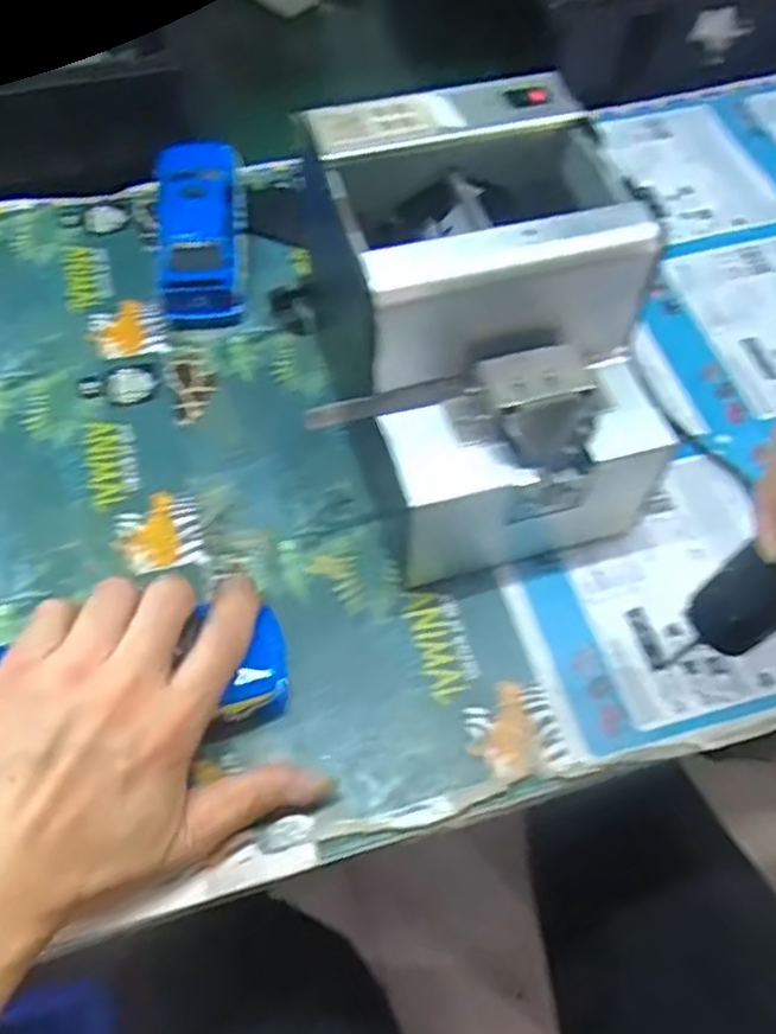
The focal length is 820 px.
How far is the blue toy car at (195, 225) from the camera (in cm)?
48.7
